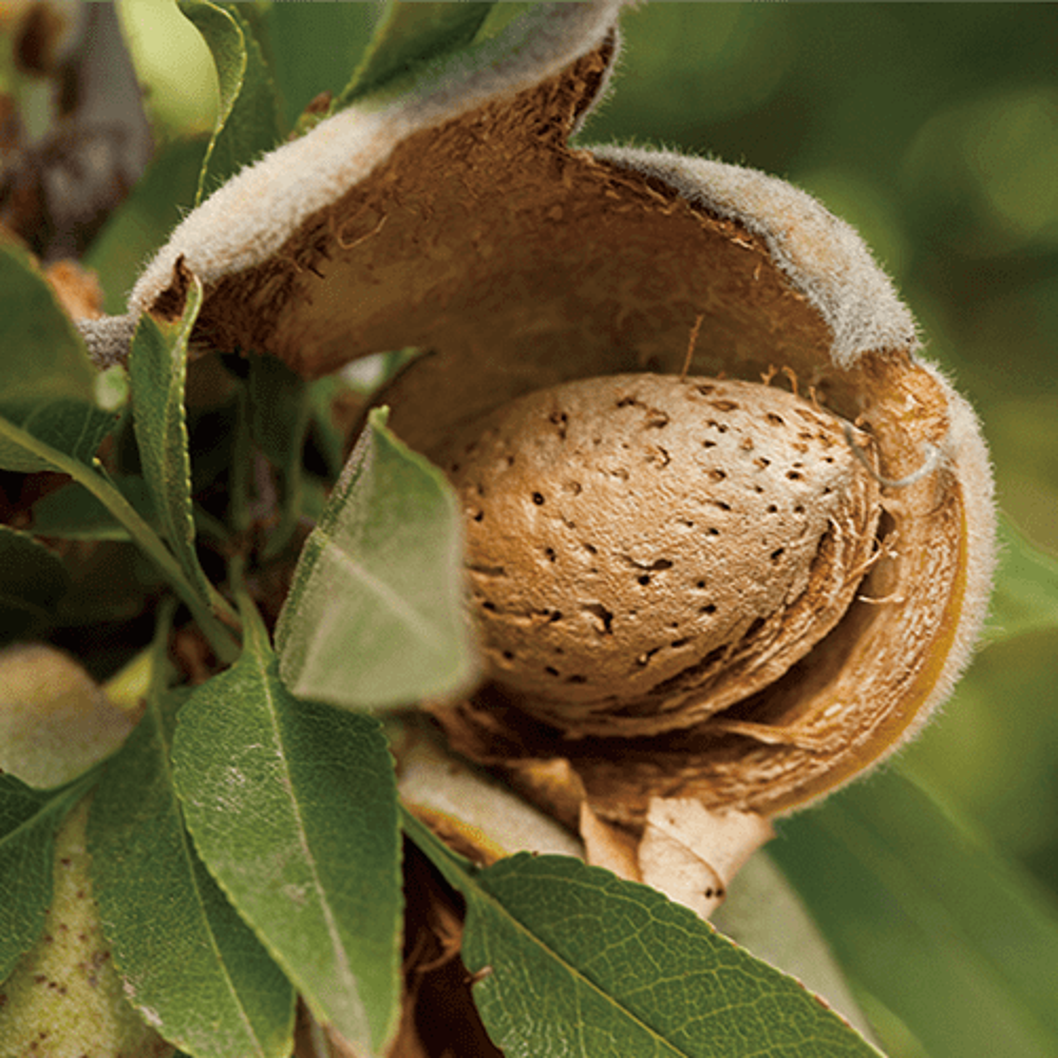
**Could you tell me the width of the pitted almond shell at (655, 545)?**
22 mm

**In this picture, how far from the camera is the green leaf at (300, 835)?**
74 mm

